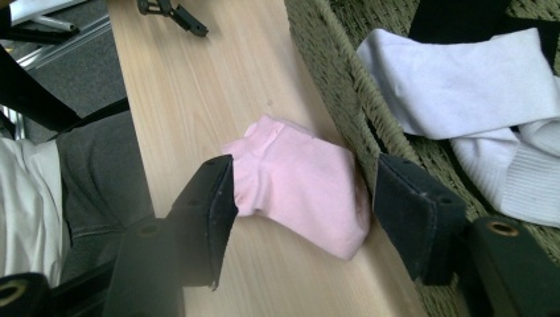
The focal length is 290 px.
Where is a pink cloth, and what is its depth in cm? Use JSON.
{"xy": [300, 186], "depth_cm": 23.9}
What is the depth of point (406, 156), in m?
0.140
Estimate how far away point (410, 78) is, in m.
0.226
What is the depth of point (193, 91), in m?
0.318
